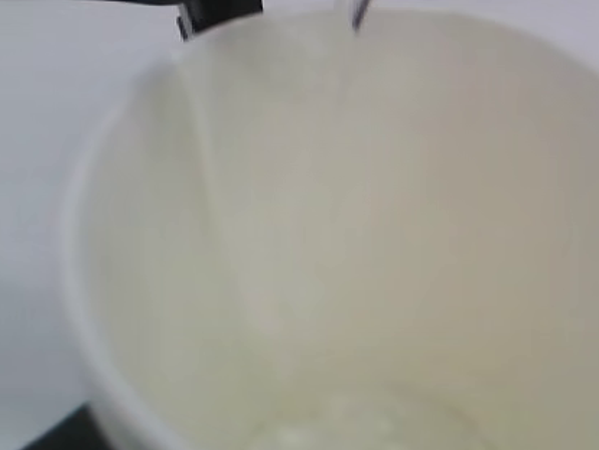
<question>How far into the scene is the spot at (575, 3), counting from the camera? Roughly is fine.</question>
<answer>The z-distance from the camera to the spot at (575, 3) is 19 in.</answer>
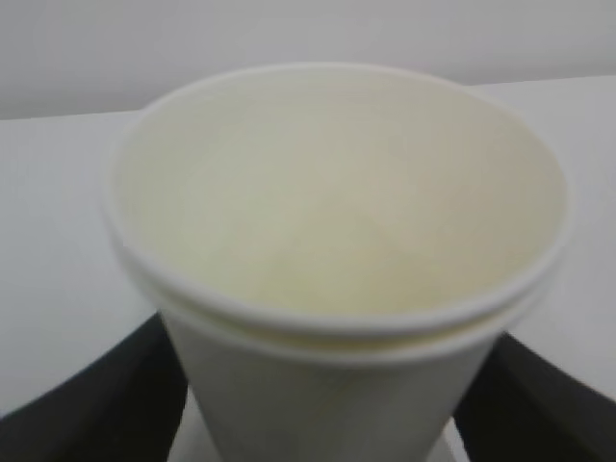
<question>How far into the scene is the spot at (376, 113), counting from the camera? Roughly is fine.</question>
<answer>The z-distance from the camera to the spot at (376, 113) is 4 in.</answer>
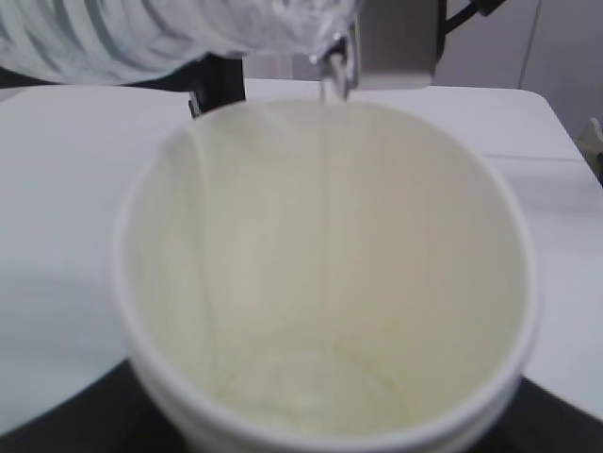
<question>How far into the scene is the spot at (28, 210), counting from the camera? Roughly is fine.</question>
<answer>The z-distance from the camera to the spot at (28, 210) is 13 in.</answer>
